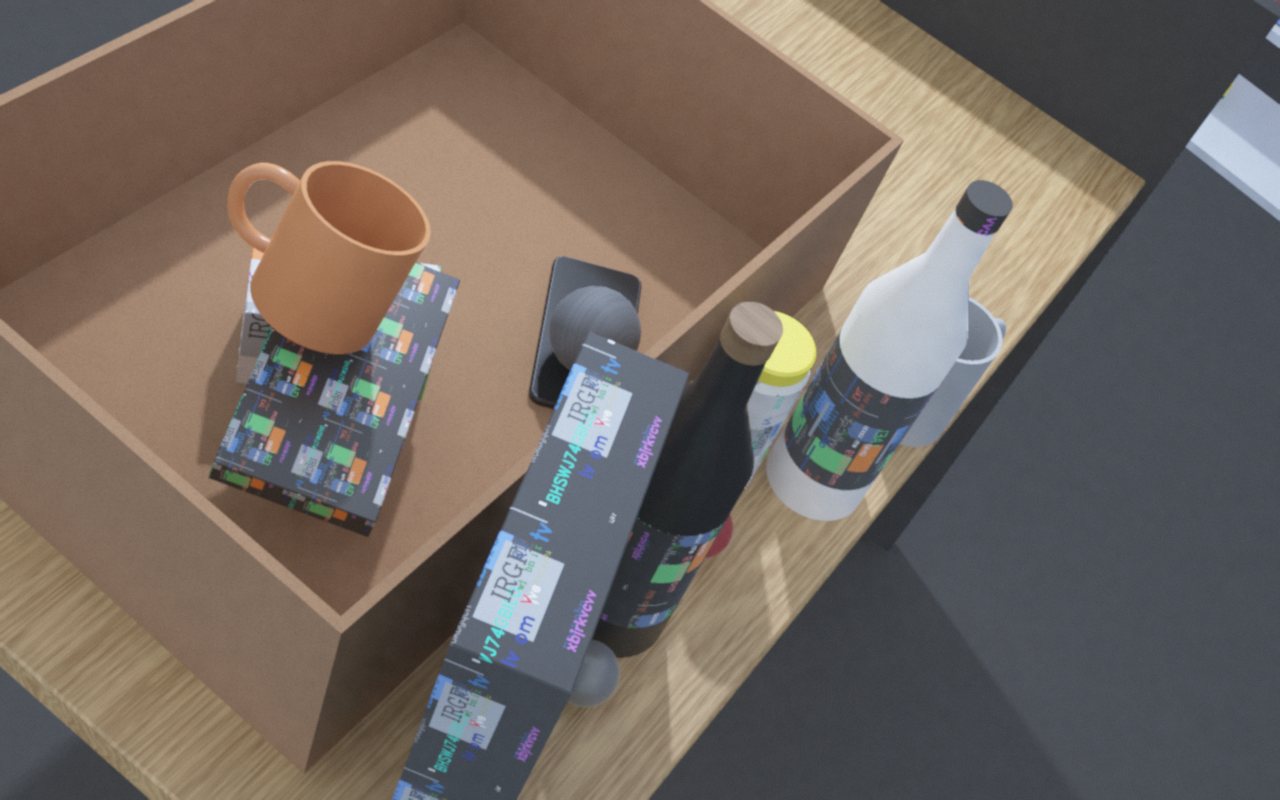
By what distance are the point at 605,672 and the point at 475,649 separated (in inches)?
13.40

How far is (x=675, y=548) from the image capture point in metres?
0.96

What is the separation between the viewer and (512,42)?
137.8cm

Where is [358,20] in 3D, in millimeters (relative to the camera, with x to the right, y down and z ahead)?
(-219, -296, 1254)

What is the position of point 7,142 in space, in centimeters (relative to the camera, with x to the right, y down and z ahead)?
(-39.4, -16.1, 100.3)

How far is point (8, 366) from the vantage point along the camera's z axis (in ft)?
2.93

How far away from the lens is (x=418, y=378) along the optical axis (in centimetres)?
103.2

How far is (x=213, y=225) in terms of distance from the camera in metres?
1.18

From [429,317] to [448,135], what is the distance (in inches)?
11.71

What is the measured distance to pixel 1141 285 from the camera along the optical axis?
8.183 ft

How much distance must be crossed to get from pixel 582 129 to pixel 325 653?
63.8 centimetres

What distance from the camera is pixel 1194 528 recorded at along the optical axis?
2207mm

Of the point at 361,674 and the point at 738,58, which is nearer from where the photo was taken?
the point at 361,674

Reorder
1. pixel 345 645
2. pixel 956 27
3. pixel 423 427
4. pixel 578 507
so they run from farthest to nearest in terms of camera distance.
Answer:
pixel 956 27 > pixel 423 427 > pixel 345 645 > pixel 578 507

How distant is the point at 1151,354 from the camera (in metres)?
2.40

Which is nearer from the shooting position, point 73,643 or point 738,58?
point 73,643

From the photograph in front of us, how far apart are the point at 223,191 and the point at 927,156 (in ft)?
2.08
